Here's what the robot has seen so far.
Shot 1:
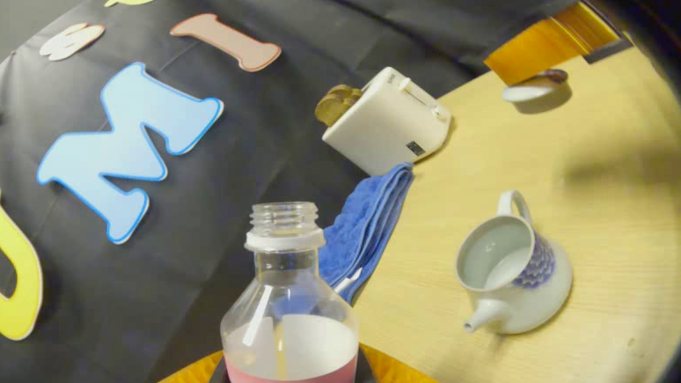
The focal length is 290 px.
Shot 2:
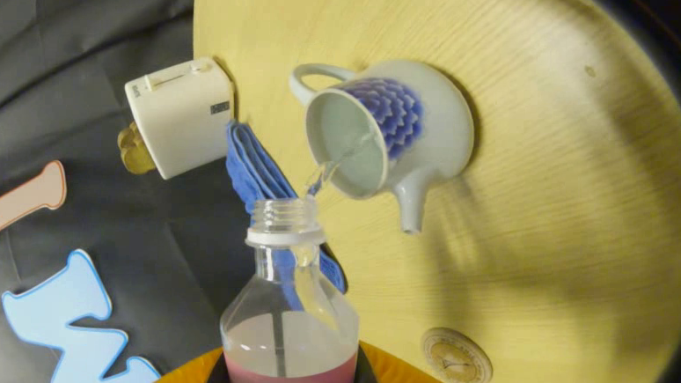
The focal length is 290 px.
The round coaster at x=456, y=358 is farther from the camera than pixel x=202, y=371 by 16.1 cm.
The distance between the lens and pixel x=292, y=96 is 31.8 cm.
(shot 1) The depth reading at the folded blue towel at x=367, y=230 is 47.3 cm.
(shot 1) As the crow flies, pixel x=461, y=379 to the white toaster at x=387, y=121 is 45.8 cm.
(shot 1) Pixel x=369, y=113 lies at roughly 50.1 cm from the camera.
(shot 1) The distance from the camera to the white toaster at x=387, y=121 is 50.2 cm.
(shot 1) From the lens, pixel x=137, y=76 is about 50.1 cm away.
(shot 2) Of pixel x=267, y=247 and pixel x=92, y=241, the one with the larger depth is pixel x=92, y=241.
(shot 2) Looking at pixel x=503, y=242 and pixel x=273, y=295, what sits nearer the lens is pixel x=273, y=295.
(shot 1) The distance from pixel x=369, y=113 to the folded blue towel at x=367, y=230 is 23.7 cm.
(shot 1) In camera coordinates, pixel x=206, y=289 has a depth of 47.5 cm.
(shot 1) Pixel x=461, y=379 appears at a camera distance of 17.4 cm.
